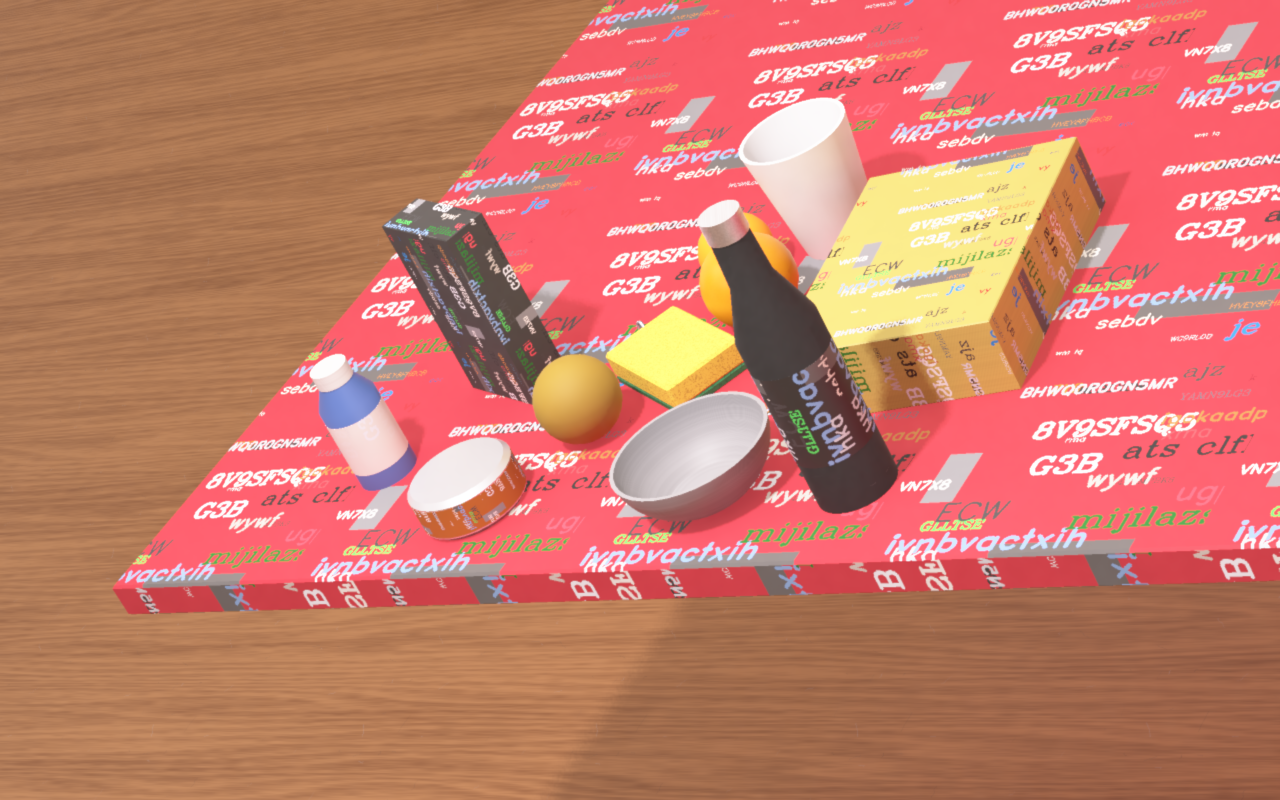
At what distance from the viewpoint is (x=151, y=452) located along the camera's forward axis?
4.679 m

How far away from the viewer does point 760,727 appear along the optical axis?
3.567 metres

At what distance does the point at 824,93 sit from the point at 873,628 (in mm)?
759

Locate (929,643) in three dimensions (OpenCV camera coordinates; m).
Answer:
(0.280, 0.236, 3.557)

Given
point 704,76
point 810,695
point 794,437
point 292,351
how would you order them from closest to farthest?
point 794,437
point 704,76
point 810,695
point 292,351

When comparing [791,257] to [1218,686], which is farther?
[1218,686]

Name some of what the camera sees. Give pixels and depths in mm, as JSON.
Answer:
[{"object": "bottle", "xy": [361, 425], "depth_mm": 2783}, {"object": "can", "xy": [467, 488], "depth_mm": 2675}]

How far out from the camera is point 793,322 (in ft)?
7.935

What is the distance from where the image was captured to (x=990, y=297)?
2514 mm

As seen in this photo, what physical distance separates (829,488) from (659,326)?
333 mm

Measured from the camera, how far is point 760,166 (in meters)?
2.749

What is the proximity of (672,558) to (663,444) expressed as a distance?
4.41 inches

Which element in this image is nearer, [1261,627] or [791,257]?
[791,257]

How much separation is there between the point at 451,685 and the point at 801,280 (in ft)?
3.973

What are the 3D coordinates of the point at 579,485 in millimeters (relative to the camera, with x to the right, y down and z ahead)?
(-44, 62, 2680)

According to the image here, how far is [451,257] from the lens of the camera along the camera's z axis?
2747 mm

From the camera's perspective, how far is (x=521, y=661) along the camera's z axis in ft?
12.676

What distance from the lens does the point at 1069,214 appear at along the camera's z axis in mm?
2622
